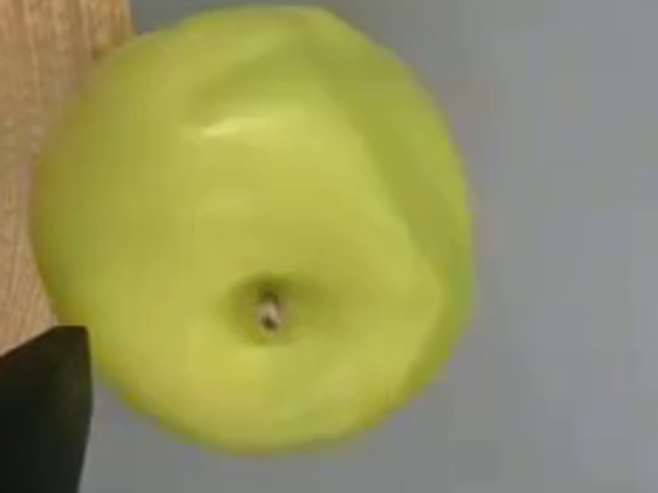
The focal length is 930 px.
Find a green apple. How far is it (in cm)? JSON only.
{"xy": [256, 225], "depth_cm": 13.4}
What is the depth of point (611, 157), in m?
0.19
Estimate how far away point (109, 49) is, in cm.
17.8
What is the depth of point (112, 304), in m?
0.14
